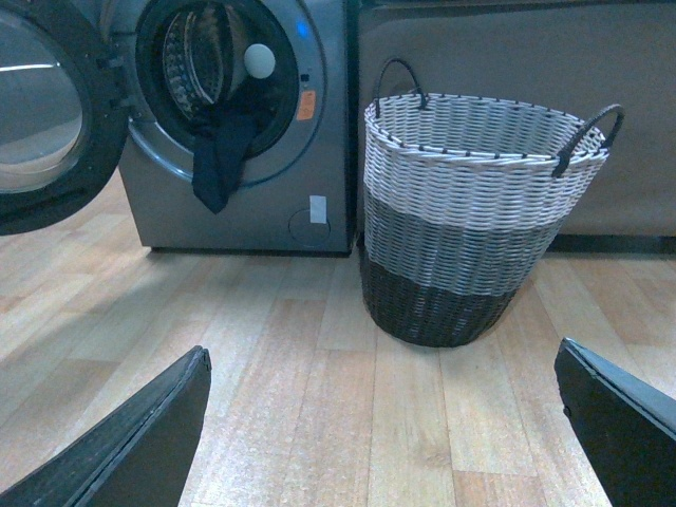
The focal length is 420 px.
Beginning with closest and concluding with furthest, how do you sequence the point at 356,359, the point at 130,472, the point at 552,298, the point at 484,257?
the point at 130,472 < the point at 484,257 < the point at 356,359 < the point at 552,298

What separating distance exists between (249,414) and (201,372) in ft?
2.327

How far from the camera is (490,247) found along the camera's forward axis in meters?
0.718

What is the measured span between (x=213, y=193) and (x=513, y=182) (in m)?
0.683

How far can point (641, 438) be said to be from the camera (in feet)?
0.245

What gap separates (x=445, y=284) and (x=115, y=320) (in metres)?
0.753

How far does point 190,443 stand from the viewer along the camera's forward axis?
0.294ft

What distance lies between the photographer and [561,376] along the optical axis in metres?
0.099

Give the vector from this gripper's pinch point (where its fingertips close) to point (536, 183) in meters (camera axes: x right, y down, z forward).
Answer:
(0.297, -0.139, 0.544)

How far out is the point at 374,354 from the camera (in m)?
0.877

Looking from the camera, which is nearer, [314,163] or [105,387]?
[105,387]

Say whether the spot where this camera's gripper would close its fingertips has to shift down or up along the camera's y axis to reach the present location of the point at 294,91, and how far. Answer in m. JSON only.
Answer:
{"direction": "up", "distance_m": 0.394}

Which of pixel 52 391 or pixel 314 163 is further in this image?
pixel 314 163

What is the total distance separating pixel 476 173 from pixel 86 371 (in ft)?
2.741

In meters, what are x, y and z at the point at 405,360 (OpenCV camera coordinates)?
(0.136, 0.209, 0.861)

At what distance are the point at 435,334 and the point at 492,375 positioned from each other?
5.25 inches

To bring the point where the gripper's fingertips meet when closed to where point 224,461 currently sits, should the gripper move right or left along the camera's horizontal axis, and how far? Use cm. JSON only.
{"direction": "left", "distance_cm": 18.9}

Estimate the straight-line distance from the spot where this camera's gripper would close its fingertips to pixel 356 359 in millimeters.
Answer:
788

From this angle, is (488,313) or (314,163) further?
(314,163)

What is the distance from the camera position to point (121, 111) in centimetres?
95.7

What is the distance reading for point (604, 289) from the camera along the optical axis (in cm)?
104.0

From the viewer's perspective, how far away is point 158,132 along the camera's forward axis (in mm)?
1014

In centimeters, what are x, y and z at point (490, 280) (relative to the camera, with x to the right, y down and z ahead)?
(27.4, 3.9, 75.6)

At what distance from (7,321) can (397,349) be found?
90.8cm

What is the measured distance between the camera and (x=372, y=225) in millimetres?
831

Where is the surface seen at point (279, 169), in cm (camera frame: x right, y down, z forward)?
(-14.5, -21.8, 103.2)

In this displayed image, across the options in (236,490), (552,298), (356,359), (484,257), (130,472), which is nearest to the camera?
(130,472)
